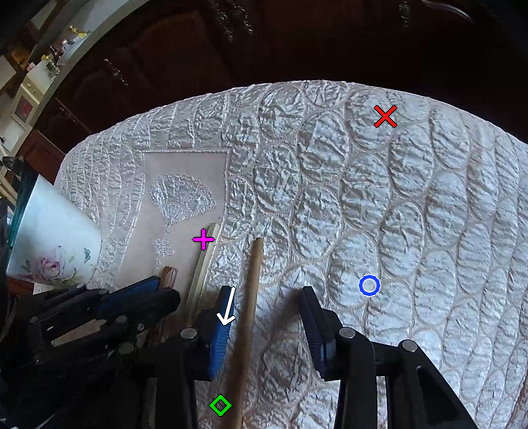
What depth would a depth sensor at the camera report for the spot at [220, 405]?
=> Along the camera's viewing axis, the spot at [220, 405] is 92 millimetres out.
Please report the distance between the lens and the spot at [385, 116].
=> The spot at [385, 116] sits 103 millimetres from the camera.
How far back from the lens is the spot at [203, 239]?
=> The depth of the spot at [203, 239] is 147 millimetres.
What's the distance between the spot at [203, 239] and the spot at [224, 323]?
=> The spot at [224, 323] lies at a distance from the spot at [203, 239] of about 73 millimetres.
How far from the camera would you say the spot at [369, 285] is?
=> The spot at [369, 285] is at a depth of 105 millimetres.
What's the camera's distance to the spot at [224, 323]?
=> Looking through the camera, the spot at [224, 323] is about 86 millimetres away.
